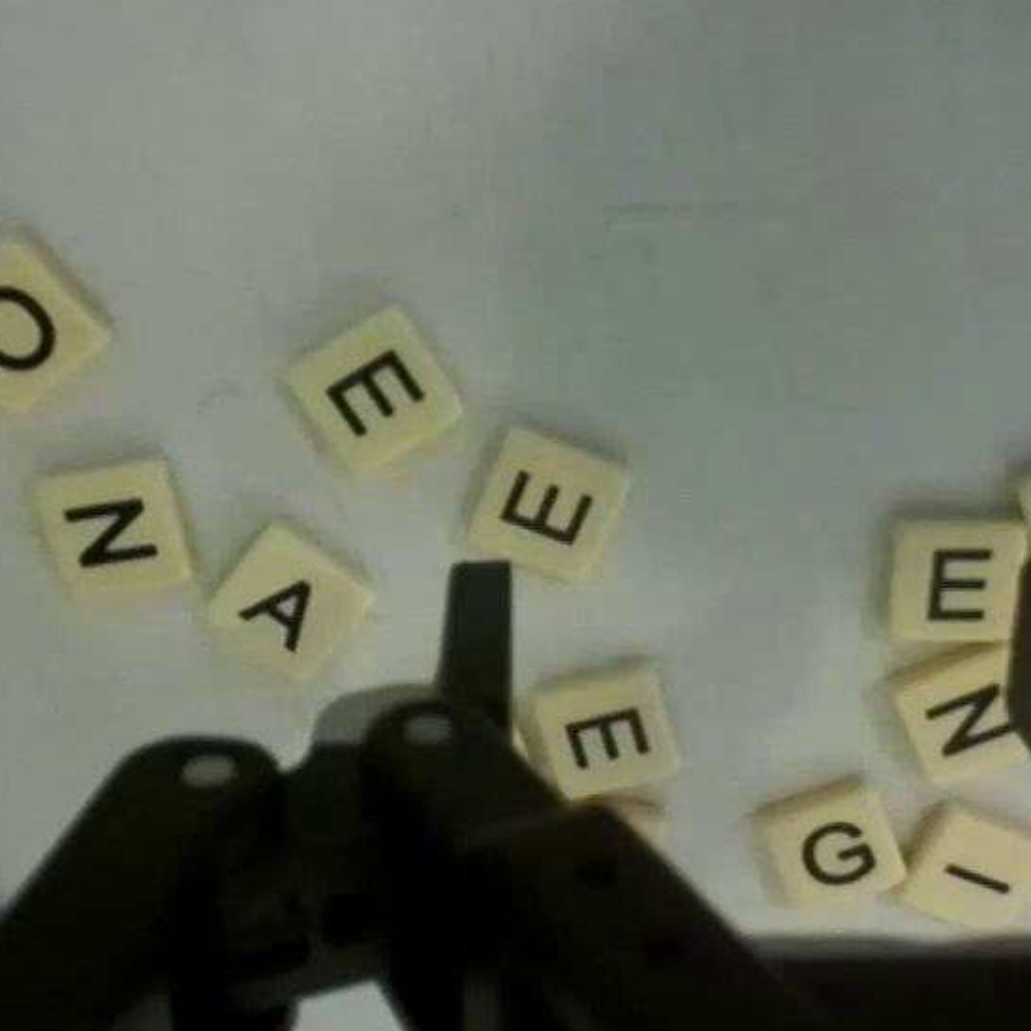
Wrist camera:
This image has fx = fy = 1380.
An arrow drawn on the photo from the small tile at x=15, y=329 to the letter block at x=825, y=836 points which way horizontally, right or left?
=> Right.
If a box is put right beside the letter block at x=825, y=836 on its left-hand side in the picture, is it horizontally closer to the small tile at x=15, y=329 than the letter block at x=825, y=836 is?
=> Yes.
